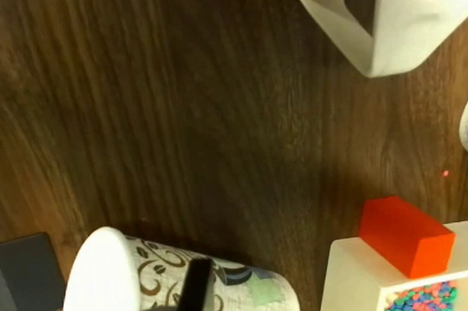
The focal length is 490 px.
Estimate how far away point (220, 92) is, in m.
0.27
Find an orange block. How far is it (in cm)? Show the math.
Position in the image: (404, 234)
Edge pixels: (363, 210), (446, 264)
Size in pixels = sqrt((446 - 363)^2 + (264 - 210)^2) = 99 px
Real size ≈ 6.7 cm
Depth = focal length * real size / size in pixels = 490 * 6.7 / 99 = 33.2 cm
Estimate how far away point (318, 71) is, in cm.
28.6
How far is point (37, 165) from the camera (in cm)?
24.6
